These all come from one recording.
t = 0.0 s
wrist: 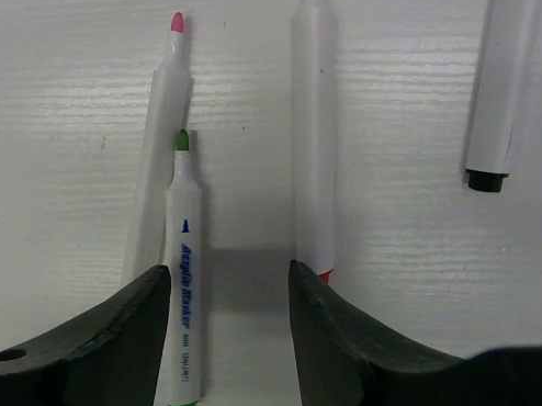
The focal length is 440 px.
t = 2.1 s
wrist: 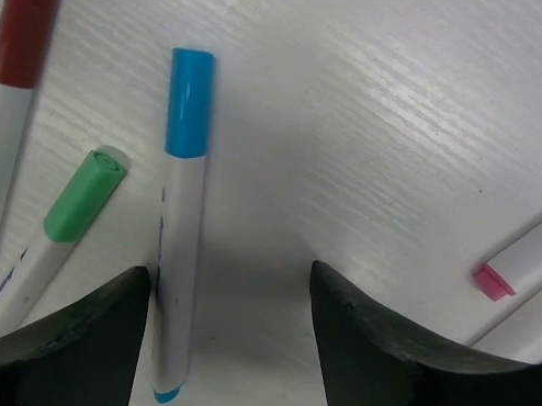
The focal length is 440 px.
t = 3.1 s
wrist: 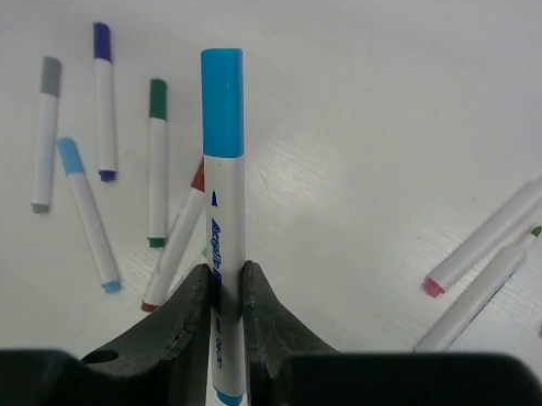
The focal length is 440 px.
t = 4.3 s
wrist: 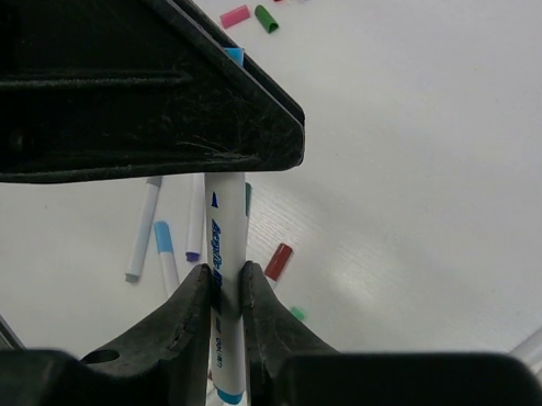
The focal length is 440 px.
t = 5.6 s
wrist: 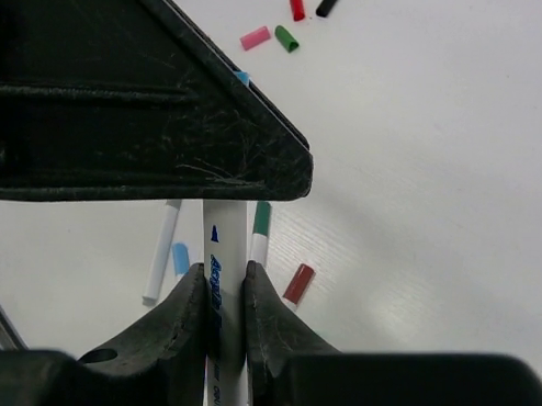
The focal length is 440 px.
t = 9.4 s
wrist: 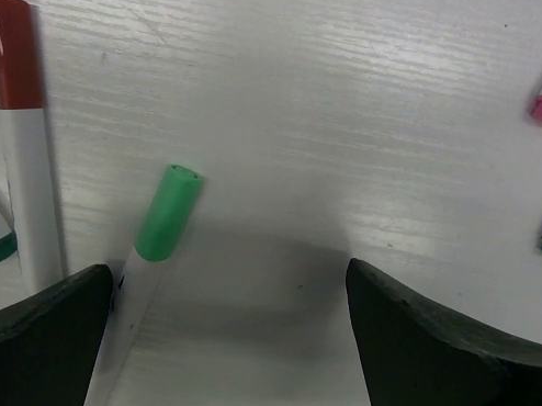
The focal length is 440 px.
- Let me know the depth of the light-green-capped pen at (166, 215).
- 137 millimeters.
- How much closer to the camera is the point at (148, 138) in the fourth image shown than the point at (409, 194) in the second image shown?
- 23 millimeters.
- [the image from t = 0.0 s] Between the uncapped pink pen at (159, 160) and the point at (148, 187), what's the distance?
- 11 millimeters.
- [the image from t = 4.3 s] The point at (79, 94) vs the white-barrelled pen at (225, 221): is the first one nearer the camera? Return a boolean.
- True
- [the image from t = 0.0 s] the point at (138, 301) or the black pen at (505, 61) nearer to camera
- The point at (138, 301).
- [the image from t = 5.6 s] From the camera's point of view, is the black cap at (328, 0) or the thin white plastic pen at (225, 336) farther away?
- The black cap.
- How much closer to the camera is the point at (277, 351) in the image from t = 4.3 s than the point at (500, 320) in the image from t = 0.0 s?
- 85 millimeters.
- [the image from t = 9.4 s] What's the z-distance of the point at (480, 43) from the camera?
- 138 millimeters.
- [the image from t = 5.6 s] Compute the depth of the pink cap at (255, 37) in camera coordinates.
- 447 millimeters.
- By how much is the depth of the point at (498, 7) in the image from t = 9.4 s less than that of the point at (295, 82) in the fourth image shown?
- 276 millimeters.
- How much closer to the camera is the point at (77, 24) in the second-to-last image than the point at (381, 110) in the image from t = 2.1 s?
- 38 millimeters.
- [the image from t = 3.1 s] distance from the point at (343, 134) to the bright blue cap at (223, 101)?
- 184 millimeters.
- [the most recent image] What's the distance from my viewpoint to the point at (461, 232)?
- 154 millimeters.
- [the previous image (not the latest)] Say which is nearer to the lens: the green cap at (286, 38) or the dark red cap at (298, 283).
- The dark red cap.
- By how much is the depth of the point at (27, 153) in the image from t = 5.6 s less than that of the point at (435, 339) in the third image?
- 175 millimeters.
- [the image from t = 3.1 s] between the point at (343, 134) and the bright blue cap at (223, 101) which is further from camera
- The point at (343, 134).
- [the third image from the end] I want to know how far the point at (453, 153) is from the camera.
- 355 millimeters.
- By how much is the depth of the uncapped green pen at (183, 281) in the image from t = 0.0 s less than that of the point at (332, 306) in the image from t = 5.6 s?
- 158 millimeters.
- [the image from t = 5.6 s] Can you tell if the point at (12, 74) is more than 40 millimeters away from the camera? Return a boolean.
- True
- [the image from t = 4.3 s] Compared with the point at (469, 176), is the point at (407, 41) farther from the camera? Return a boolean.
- True
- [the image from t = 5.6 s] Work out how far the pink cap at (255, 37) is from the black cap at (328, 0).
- 79 millimeters.
